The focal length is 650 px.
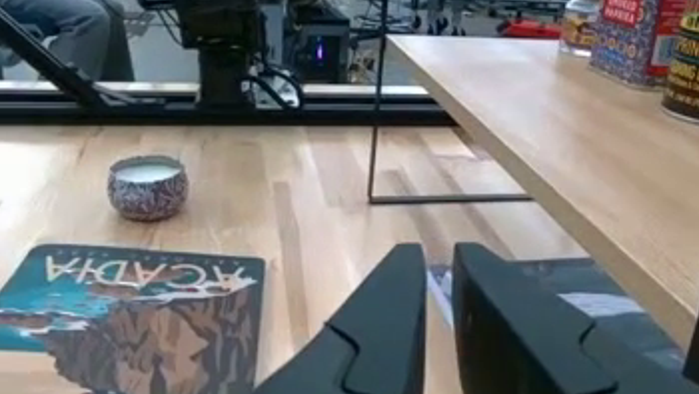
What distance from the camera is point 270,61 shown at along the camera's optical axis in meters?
0.769

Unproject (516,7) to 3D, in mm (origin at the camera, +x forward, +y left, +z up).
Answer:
(4761, -1243, 1414)

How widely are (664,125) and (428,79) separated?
0.140 m

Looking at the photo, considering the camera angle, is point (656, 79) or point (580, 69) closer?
point (656, 79)

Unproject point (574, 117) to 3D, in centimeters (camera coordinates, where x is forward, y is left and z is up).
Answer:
(33.0, -11.6, 4.1)

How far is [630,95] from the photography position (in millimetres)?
380

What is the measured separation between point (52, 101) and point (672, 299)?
0.703m

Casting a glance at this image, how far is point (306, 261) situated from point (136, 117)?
0.346 m

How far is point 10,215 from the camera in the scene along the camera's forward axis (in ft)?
1.684

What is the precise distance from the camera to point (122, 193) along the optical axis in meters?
0.504

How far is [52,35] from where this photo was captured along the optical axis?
2340mm

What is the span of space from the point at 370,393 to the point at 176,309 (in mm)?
359

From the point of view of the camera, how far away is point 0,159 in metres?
0.613

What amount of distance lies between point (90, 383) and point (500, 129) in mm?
240

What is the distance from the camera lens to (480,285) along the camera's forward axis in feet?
0.300

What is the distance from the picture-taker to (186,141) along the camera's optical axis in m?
0.686

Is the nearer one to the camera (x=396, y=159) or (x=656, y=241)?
(x=656, y=241)

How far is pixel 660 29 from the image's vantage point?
15.00 inches

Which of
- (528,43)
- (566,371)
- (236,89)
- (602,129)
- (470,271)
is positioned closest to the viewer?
(566,371)

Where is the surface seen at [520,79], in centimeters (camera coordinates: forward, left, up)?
(39.9, -10.6, 7.3)

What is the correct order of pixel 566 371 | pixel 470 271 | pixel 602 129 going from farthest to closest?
pixel 602 129 → pixel 470 271 → pixel 566 371

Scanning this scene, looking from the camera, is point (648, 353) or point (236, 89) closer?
point (648, 353)

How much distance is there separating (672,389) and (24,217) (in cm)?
52.8
